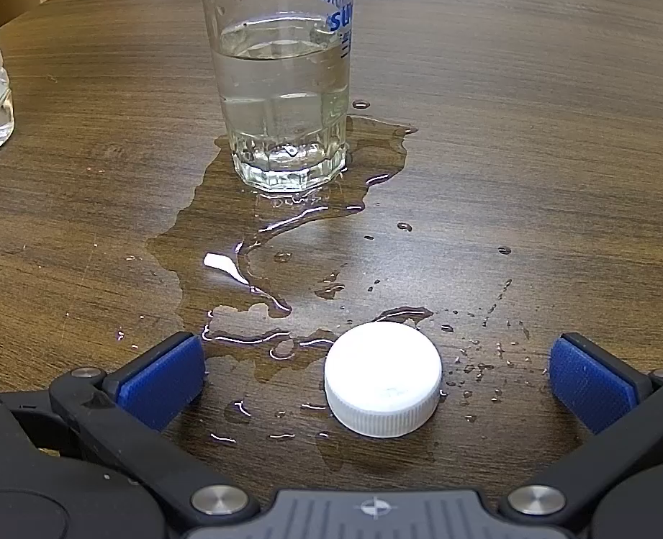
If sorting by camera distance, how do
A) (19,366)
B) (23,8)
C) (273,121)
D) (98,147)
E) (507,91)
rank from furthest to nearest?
(23,8) → (507,91) → (98,147) → (273,121) → (19,366)

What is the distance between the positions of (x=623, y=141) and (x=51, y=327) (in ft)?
0.907

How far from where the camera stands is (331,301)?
0.592 ft

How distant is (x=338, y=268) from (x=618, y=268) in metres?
0.105

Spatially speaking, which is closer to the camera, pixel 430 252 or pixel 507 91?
pixel 430 252

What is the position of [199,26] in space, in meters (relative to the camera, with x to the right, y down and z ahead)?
(-0.110, -0.192, 0.392)

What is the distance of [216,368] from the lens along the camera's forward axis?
0.534 ft

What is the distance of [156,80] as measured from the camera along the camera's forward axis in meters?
0.319

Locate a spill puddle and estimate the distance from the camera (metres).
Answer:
(208,228), 0.210 metres

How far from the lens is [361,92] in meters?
0.289

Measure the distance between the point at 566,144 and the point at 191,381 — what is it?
210 mm

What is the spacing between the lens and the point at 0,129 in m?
0.265

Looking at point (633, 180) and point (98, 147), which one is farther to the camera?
point (98, 147)

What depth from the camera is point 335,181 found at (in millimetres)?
229

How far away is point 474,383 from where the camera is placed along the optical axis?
0.153 meters

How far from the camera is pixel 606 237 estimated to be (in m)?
0.194

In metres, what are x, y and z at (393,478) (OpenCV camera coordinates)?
(0.015, 0.055, 0.134)
